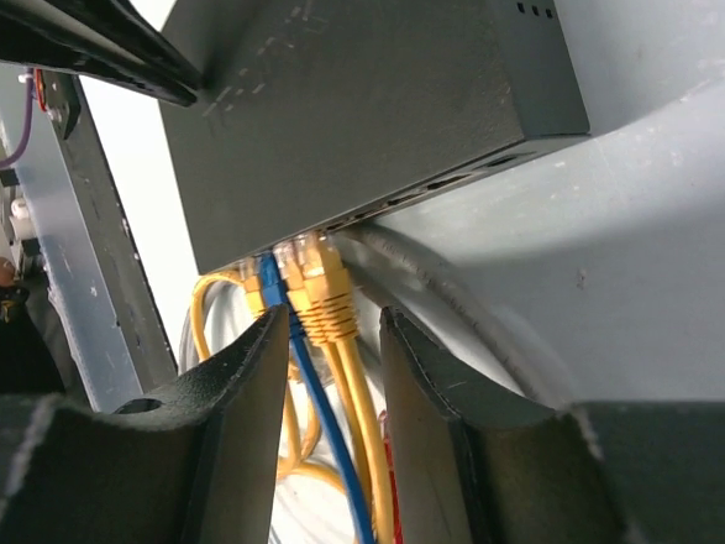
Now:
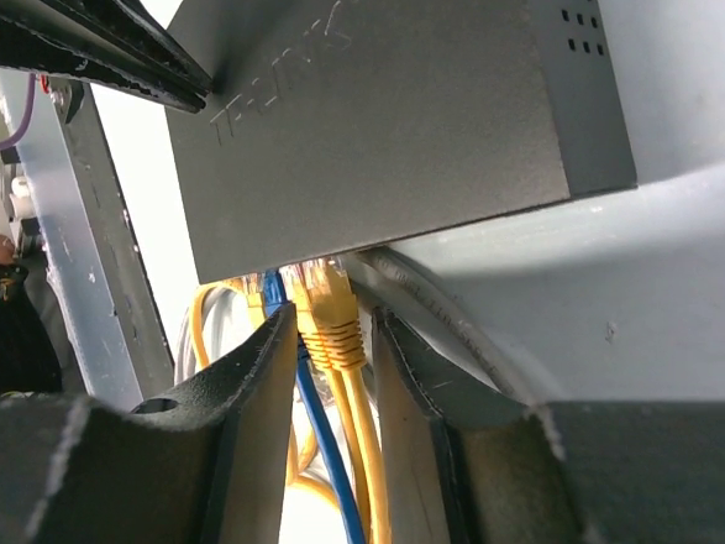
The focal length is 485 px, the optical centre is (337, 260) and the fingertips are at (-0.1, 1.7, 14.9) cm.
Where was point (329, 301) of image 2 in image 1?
[321, 275]
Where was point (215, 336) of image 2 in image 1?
[216, 333]
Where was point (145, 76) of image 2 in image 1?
[139, 70]
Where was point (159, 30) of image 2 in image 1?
[152, 30]
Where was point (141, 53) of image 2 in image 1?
[135, 49]
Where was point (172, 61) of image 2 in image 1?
[164, 56]
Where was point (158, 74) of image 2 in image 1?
[152, 70]
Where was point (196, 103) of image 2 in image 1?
[188, 97]
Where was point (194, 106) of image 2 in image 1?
[186, 100]
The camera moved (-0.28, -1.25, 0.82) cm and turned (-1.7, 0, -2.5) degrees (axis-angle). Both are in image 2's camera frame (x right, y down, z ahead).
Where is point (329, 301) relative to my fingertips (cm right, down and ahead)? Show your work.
Match in image 1: (321, 275)
Lens distortion: small
Corrected for the turn = (321, 275) rotated by (1.7, 0, 2.5) degrees = (321, 260)
Parallax in y = 260 - 301 = -41 px
Pixels from centre = 260 - 260 = 0 px
Depth = (focal length * move down - pixels from centre * move ahead) / parallax = (485 * (-1.25) - 0 * 0.82) / (-41) = (-606.25 - 0) / (-41) = -606.25 / (-41) = 14.8 cm
Right of the camera = (x - centre x) * depth / focal length = (329 - 337) * 14.8 / 485 = -0.2 cm
Down from the camera = (y - centre y) * depth / focal length = (301 - 260) * 14.8 / 485 = 1.3 cm
Offset = (right, down, depth) - fingertips = (-0.2, 1.3, 14.8) - (-0.1, 1.7, 14.9) = (-0.1, -0.4, -0.1) cm
Would the fingertips close on that exact spot? yes
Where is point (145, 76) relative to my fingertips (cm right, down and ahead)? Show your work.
Match in image 1: (139, 70)
Lens distortion: small
Corrected for the turn = (139, 70) rotated by (1.7, 0, 2.5) degrees = (145, 45)
Parallax in y = 45 - 76 = -31 px
Pixels from centre = 45 - 260 = -215 px
Depth = (focal length * move down - pixels from centre * move ahead) / parallax = (485 * (-1.25) - (-215) * 0.82) / (-31) = (-606.25 - (-176.3)) / (-31) = -429.95 / (-31) = 13.9 cm
Right of the camera = (x - centre x) * depth / focal length = (145 - 337) * 13.9 / 485 = -5.5 cm
Down from the camera = (y - centre y) * depth / focal length = (76 - 260) * 13.9 / 485 = -5.3 cm
Offset = (right, down, depth) - fingertips = (-5.5, -5.3, 13.9) - (-0.1, 1.7, 14.9) = (-5.4, -7.0, -1.0) cm
Would the fingertips close on that exact spot? no
